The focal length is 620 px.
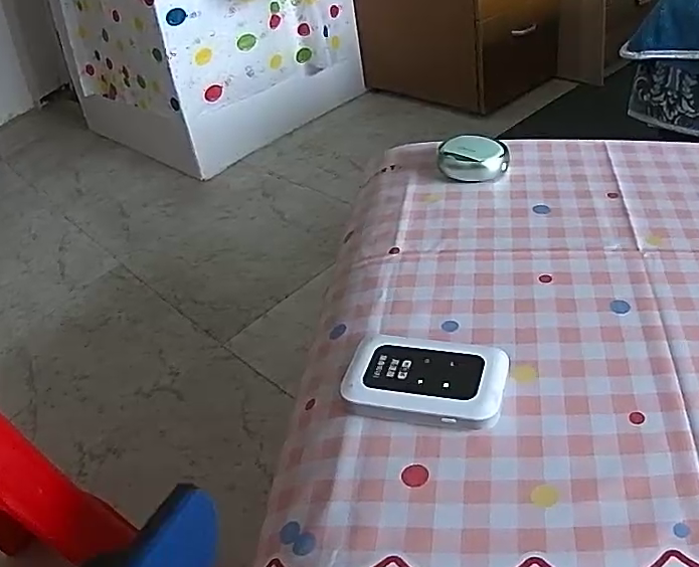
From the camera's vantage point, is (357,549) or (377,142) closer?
(357,549)

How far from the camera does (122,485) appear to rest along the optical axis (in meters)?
0.886

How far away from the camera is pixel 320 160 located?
61.61 inches

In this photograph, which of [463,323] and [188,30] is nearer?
[463,323]

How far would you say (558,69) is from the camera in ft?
5.673

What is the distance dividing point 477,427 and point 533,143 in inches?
14.34

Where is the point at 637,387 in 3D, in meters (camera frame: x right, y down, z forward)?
(0.173, 0.063, 0.342)

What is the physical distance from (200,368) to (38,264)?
70.0 centimetres

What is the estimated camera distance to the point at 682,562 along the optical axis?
0.250 meters

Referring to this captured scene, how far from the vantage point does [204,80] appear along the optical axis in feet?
4.819

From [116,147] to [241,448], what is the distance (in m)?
1.391

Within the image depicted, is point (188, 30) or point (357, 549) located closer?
point (357, 549)

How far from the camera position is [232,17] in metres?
1.438

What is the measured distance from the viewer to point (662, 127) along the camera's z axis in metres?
0.737

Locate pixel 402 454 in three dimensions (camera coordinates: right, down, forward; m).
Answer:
(0.029, 0.096, 0.339)

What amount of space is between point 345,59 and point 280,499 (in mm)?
1597

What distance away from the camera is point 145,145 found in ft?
5.742
